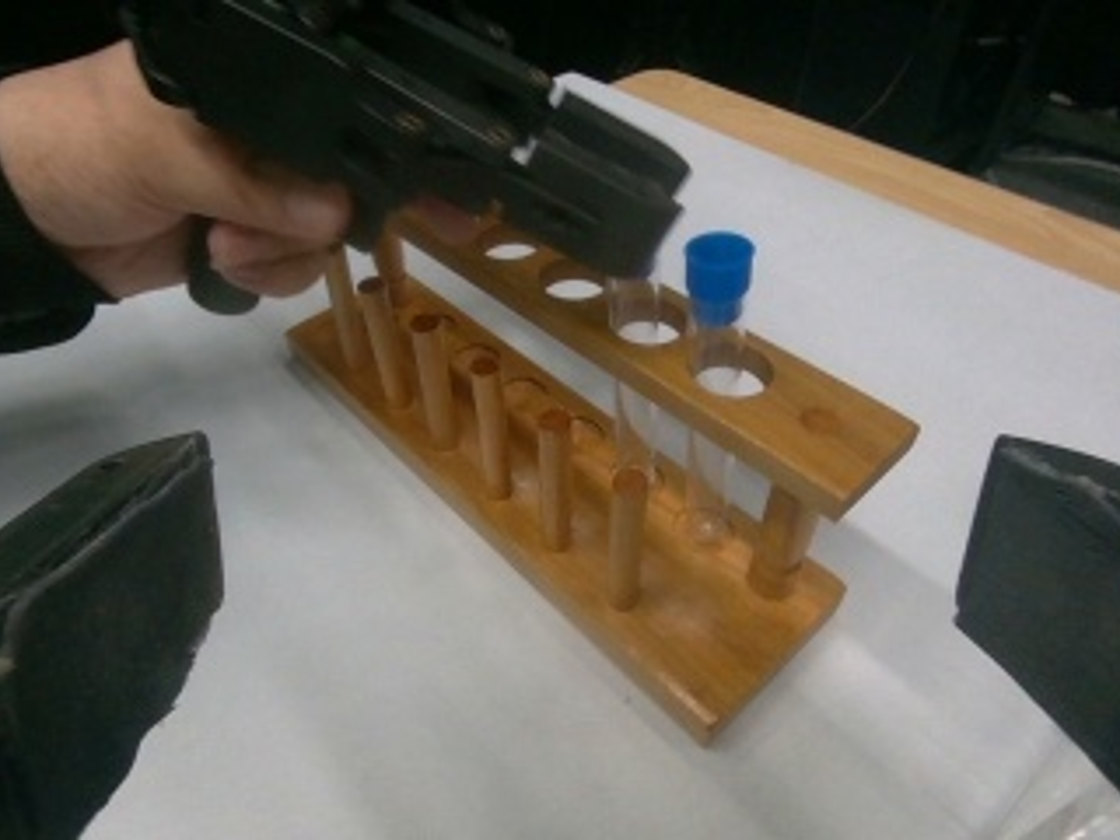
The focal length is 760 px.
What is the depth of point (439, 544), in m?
0.274
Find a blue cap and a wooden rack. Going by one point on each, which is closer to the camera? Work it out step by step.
Blue cap: pixel (719, 253), depth ≈ 18.2 cm
Wooden rack: pixel (698, 610), depth ≈ 23.2 cm
Depths: 18.2 < 23.2
Closer: blue cap
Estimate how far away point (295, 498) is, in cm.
29.2
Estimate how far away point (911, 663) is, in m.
0.233
